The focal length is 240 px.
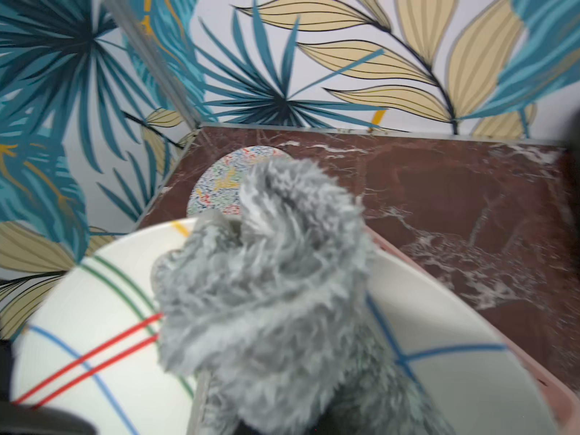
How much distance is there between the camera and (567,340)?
0.968 feet

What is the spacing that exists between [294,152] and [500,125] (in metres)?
0.39

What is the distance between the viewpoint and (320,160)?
52.1 centimetres

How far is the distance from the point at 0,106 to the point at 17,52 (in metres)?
0.09

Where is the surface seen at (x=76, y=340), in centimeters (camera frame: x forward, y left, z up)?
(11.7, 10.3, -5.5)

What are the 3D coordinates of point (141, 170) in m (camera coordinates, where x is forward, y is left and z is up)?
(0.623, 0.384, 0.113)

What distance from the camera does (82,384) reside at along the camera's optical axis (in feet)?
0.40

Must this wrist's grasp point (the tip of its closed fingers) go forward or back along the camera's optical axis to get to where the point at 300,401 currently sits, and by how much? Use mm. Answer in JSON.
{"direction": "back", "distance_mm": 38}

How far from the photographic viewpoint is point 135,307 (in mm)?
111

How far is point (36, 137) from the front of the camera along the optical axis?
427 mm

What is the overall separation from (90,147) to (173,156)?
213 mm

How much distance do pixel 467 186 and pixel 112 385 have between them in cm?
50.1

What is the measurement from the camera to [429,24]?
370mm

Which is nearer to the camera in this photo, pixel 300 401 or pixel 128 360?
pixel 300 401

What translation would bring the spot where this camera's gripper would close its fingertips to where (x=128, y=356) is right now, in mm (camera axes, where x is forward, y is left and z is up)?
(27, 81, -16)

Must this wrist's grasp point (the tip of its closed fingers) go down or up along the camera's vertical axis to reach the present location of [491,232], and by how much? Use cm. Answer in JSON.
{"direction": "up", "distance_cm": 2.9}

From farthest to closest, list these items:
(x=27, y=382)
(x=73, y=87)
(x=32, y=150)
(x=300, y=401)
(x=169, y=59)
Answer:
(x=169, y=59), (x=73, y=87), (x=32, y=150), (x=27, y=382), (x=300, y=401)

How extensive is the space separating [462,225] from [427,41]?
10.85 inches

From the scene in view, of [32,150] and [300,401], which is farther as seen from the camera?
[32,150]

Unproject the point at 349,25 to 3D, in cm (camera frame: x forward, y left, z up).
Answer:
(40.3, -10.0, 29.8)

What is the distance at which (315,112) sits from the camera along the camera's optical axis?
56.4cm

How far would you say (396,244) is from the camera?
15.60 inches

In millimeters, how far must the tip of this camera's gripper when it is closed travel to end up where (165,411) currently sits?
86

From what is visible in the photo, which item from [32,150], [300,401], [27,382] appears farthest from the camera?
[32,150]

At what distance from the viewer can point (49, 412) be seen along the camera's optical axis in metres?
0.12

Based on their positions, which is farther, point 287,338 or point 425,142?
point 425,142

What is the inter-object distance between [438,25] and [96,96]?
0.64m
